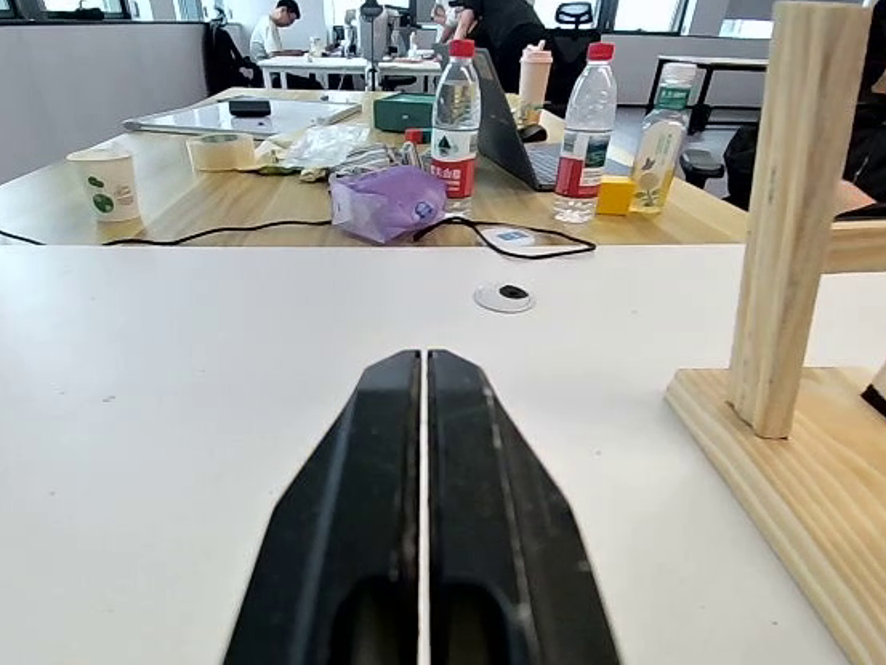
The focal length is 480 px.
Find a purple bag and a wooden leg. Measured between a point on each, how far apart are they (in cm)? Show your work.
Purple bag: at (394, 201), depth ≈ 59.3 cm
Wooden leg: at (819, 40), depth ≈ 19.5 cm
Offset in the image plane ≈ 19.0 cm
Depth offset = 59.3 − 19.5 = 39.8 cm
Total distance = √(offset in the image plane² + depth offset²) = √(19.0² + 39.8²) = 44.1 cm
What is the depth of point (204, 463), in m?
0.273
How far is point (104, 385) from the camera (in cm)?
32.5
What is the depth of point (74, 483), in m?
0.261
